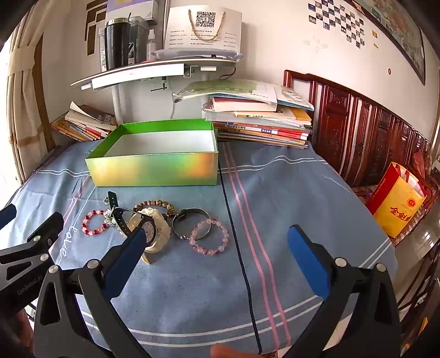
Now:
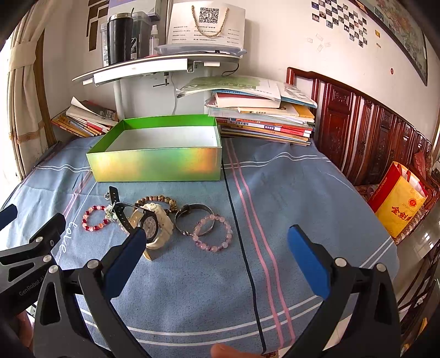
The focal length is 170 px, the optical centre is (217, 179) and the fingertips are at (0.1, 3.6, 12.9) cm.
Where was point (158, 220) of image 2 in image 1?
[156, 225]
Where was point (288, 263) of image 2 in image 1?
[283, 266]
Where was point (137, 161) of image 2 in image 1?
[135, 166]
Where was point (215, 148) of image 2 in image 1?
[212, 152]
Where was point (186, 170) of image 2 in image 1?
[183, 175]
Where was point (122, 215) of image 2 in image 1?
[121, 220]
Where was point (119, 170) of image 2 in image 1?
[118, 175]
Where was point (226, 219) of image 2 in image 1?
[222, 223]
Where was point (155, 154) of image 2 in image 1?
[153, 159]
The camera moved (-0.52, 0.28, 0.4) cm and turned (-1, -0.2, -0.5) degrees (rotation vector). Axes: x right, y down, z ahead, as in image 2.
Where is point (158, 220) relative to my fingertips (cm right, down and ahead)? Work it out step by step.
Match in image 1: (156, 225)
Lens distortion: small
Corrected for the turn = (156, 225) rotated by (1, 0.2, 0.5) degrees = (157, 221)
Parallax in x = 157 - 158 = -1 px, too small to triangulate
Depth by eye ≈ 19.9 cm
Right of the camera ≈ -7.4 cm
Down from the camera ≈ 5.2 cm
From the fingertips = (right, down, depth) - fingertips = (-7.4, 5.2, 19.9) - (0.1, 3.6, 12.9) = (-7.5, 1.6, 7.0) cm
Would closing now pinch that exact spot? no
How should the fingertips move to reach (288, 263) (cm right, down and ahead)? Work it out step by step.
Match in image 1: (283, 266)
Lens distortion: too large to triangulate
Depth by eye ≈ 19.3 cm
Right of the camera ≈ 9.4 cm
Down from the camera ≈ 11.3 cm
From the fingertips = (right, down, depth) - fingertips = (9.4, 11.3, 19.3) - (0.1, 3.6, 12.9) = (9.3, 7.7, 6.4) cm
Would closing now pinch that exact spot? no
